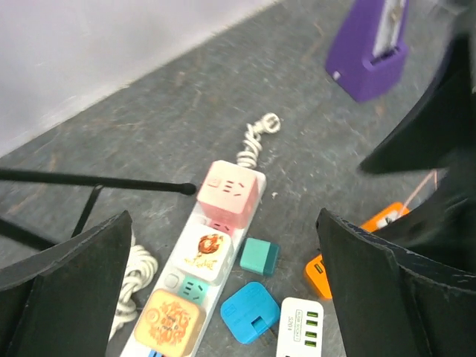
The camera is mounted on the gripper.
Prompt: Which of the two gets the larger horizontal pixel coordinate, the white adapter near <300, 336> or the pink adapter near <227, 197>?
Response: The white adapter.

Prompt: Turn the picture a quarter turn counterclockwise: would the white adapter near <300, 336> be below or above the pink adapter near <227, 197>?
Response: Above.

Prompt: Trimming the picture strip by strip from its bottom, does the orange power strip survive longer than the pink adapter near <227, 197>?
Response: No.

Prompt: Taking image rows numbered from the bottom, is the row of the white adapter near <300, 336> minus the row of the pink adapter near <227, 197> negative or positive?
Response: Negative.

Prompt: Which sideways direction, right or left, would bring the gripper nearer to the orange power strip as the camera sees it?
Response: Right.

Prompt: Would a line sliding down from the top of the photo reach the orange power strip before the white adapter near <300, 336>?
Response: Yes.

